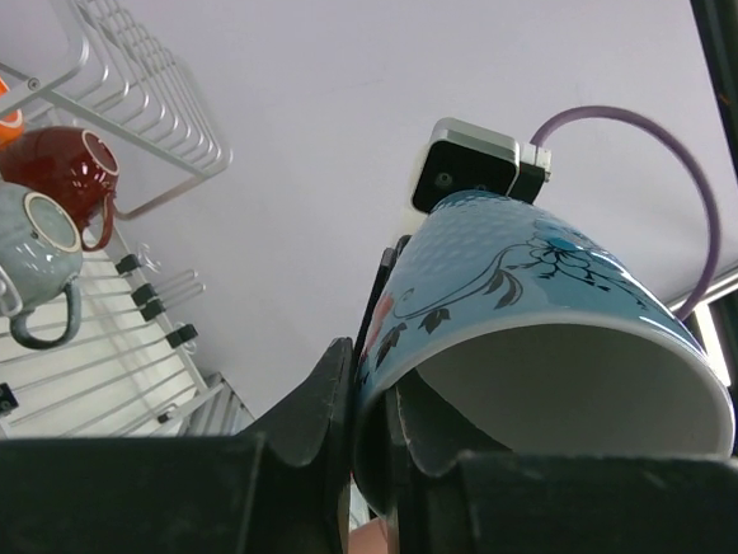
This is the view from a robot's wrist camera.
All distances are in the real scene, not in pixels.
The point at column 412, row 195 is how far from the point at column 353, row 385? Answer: ~14.7 centimetres
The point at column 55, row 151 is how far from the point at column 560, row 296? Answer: ~56.6 centimetres
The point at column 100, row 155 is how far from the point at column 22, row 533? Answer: ~59.3 centimetres
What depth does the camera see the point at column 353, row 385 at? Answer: Roughly 12.0 centimetres.
